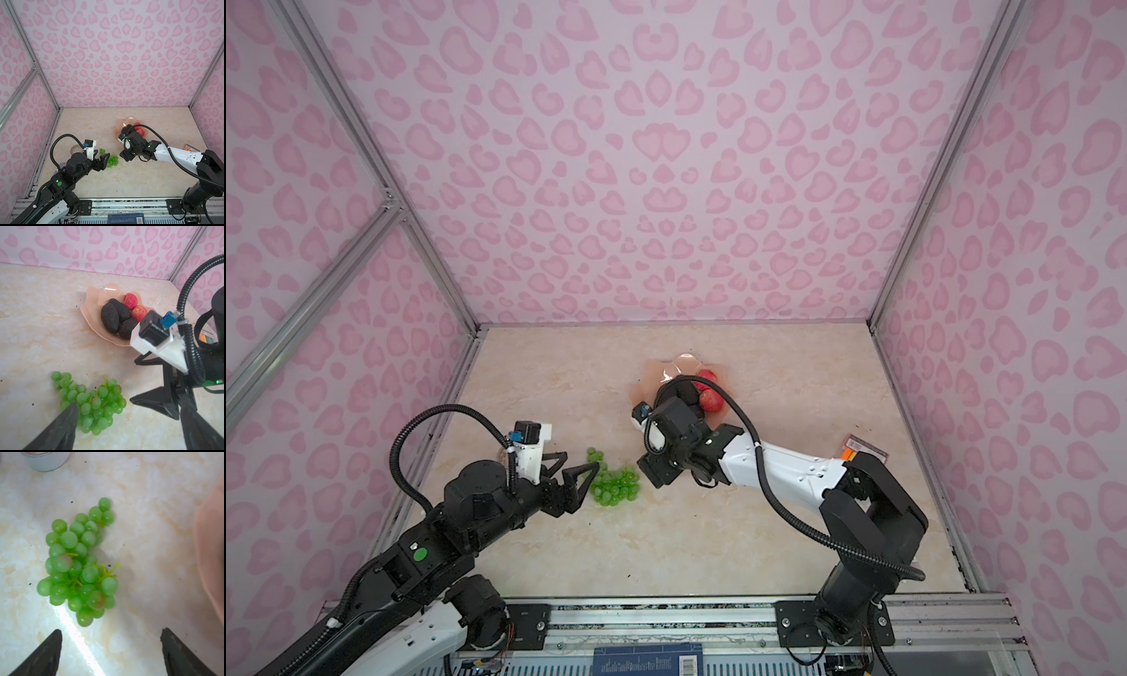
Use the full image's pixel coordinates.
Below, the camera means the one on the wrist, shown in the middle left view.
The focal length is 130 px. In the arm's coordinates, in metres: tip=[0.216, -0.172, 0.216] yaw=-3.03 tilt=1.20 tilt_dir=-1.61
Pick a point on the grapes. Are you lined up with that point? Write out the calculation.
Grapes: pixel (91, 401)
Spot straight below the gripper: (89, 436)
Gap right in the image: about -0.013 m
Gap up in the image: about 0.044 m
Image right, in the arm's axes = (cos(yaw), sin(yaw)) = (cos(-3.03), sin(-3.03)) = (-0.994, -0.111)
Image up, in the arm's axes = (-sin(yaw), cos(yaw)) = (0.111, -0.994)
Move = gap right * image right + gap up * image up = -0.013 * (-0.994, -0.111) + 0.044 * (0.111, -0.994) = (0.018, -0.042) m
New position = tip + move = (0.216, -0.172) + (0.018, -0.042) = (0.234, -0.214) m
Distance to move = sqrt(0.018^2 + (-0.042)^2) = 0.046 m
Lined up (within 0.02 m)? 0.046 >= 0.02, so no
